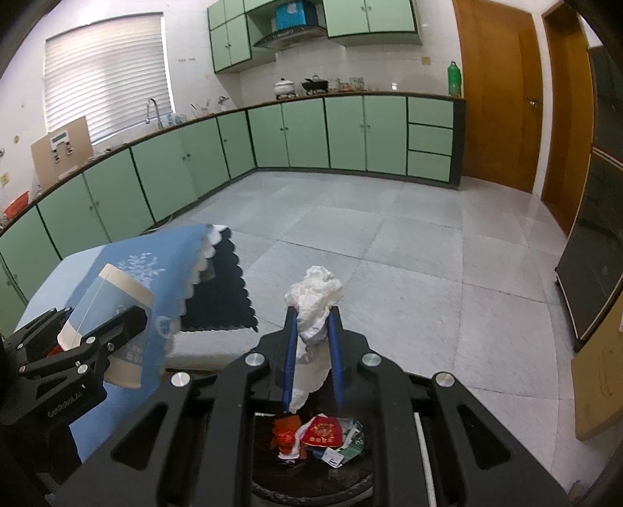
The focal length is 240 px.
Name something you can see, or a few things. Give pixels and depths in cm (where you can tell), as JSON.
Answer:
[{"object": "crumpled tissue", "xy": [314, 308], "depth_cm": 11.6}, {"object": "black bin", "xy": [312, 482]}]

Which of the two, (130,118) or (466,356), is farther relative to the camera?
(130,118)

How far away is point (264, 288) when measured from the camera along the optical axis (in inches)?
40.59

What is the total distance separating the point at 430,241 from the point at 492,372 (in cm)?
76.1

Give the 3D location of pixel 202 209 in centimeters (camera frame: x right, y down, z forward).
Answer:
(-94.5, -38.6, 191.8)

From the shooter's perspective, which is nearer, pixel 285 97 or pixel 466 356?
pixel 466 356

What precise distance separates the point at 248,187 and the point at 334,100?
1.12 meters

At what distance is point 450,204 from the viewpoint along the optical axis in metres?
1.47

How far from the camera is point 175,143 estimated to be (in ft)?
5.35

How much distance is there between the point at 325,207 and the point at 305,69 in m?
1.80

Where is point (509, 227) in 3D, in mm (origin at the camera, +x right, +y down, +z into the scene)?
(1296, -177, 1178)

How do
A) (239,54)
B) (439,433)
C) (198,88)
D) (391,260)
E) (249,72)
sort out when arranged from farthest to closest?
1. (249,72)
2. (198,88)
3. (239,54)
4. (391,260)
5. (439,433)

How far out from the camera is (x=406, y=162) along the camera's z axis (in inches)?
69.67

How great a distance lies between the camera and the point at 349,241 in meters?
1.24

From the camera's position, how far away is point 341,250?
1186 mm

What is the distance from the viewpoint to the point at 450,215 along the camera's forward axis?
53.02 inches

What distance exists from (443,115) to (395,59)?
0.88 meters

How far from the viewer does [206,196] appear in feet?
7.17
